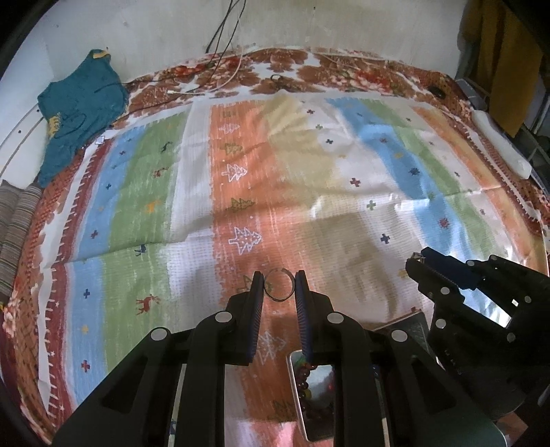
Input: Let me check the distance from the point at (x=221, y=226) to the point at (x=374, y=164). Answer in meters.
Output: 0.289 m
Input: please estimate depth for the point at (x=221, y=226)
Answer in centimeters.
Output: 27.1 cm
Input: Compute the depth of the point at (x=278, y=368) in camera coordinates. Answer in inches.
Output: 7.4 in
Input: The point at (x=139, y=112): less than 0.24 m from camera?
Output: No
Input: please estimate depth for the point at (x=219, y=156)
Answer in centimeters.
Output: 35.5 cm
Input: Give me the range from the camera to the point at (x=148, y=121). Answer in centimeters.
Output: 44.8 cm
